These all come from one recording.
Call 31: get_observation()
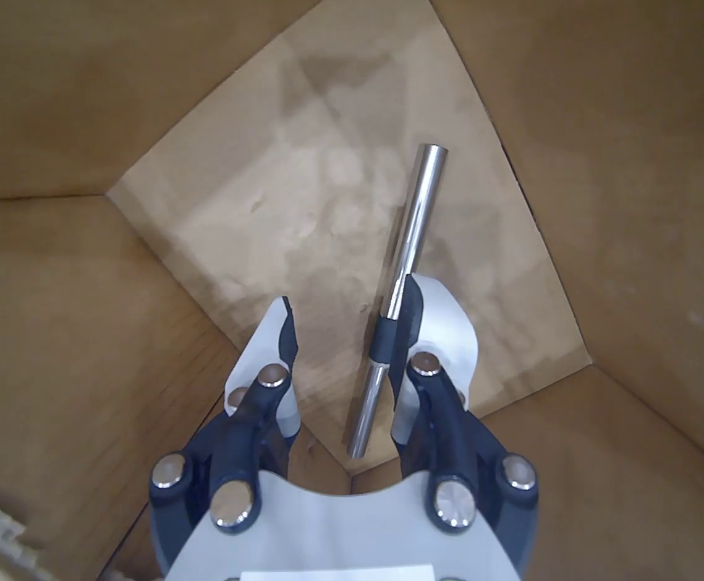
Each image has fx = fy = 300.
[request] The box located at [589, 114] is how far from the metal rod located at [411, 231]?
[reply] 9.9 cm
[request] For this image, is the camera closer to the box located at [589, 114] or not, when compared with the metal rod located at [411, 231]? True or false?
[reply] true
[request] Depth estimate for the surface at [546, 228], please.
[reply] 17.2 cm
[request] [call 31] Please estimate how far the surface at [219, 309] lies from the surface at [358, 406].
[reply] 12.4 cm
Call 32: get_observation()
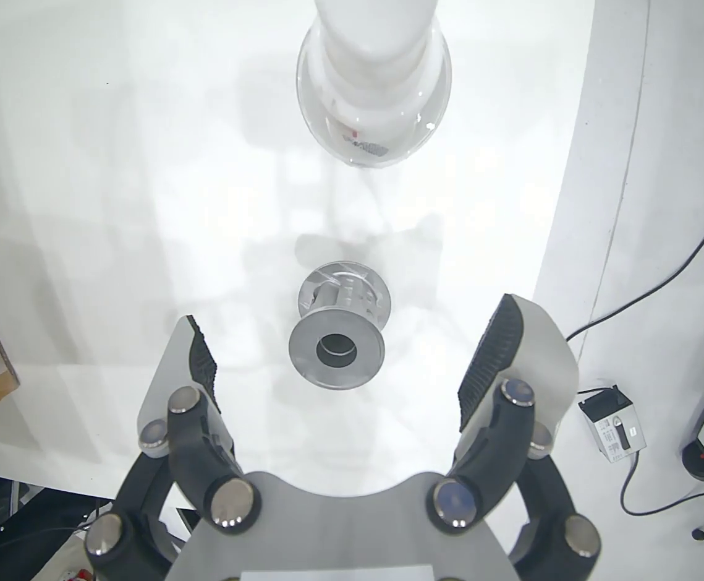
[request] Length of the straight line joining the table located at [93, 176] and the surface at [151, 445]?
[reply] 19.0 cm
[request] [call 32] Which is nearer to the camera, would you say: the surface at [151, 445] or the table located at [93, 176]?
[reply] the surface at [151, 445]
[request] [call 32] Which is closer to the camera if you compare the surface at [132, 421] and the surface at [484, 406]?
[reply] the surface at [484, 406]
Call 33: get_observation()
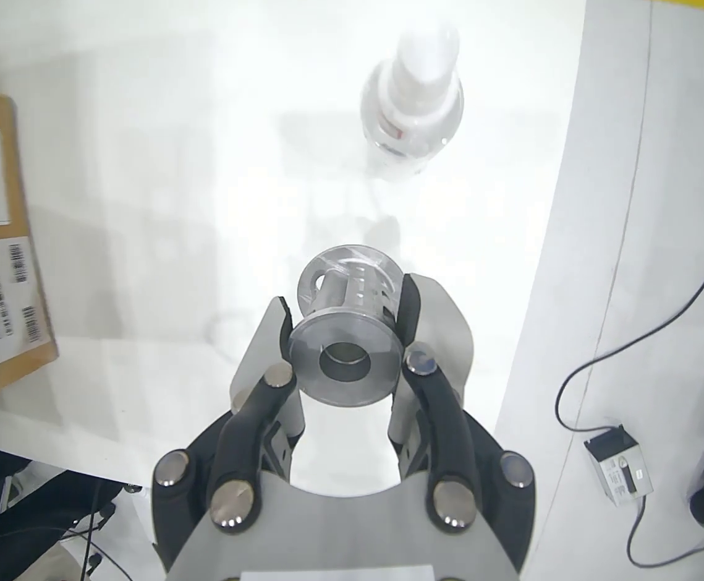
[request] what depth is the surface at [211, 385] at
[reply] 27.8 cm
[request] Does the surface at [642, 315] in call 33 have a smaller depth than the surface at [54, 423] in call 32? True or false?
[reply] false
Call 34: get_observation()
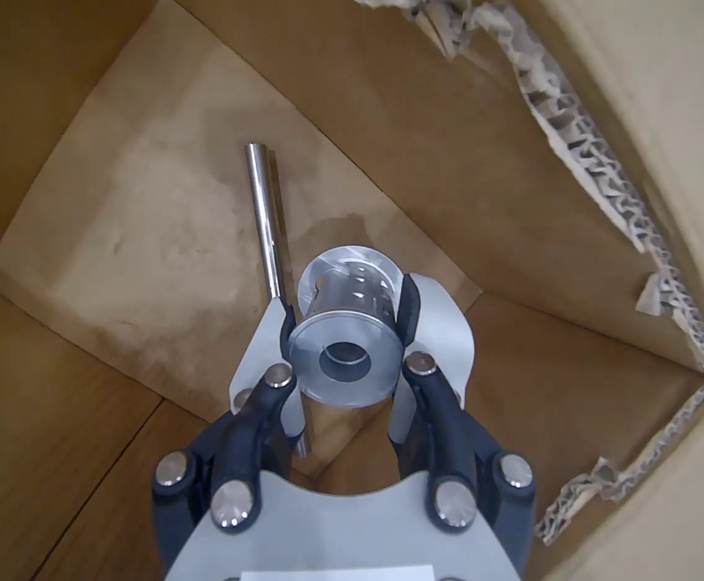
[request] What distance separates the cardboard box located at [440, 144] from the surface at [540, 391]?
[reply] 14.4 cm
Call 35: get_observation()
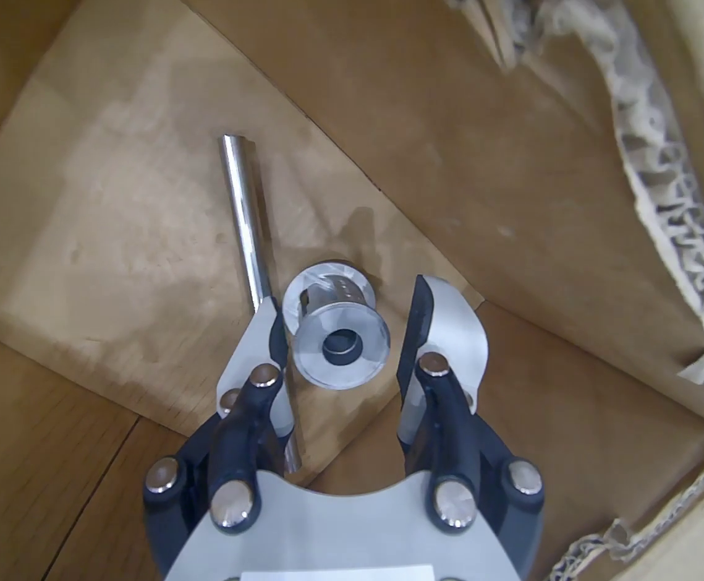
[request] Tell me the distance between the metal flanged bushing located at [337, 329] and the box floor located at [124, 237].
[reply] 13.3 cm
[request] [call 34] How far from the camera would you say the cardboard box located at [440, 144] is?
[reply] 10.5 cm
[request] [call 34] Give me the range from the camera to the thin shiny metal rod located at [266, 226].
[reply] 19.3 cm
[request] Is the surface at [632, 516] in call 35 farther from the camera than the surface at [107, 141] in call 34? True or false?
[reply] false
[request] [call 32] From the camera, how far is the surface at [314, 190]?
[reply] 17.6 cm
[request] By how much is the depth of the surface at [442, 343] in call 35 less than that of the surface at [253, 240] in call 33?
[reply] 14.3 cm
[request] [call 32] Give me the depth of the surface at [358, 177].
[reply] 17.1 cm
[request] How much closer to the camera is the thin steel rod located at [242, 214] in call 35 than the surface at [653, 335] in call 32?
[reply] 62.2 cm
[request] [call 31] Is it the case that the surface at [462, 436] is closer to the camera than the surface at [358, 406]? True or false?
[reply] true
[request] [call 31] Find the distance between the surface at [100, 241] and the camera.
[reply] 16.7 cm
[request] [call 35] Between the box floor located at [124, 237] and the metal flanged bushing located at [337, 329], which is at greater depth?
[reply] the box floor
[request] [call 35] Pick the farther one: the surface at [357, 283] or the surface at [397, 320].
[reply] the surface at [397, 320]
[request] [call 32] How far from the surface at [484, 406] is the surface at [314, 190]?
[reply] 14.5 cm
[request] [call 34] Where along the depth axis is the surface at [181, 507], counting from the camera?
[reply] 6.2 cm
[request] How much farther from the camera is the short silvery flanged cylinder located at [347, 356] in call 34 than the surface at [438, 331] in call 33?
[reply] 2.2 cm
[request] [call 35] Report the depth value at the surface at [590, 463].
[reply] 12.7 cm
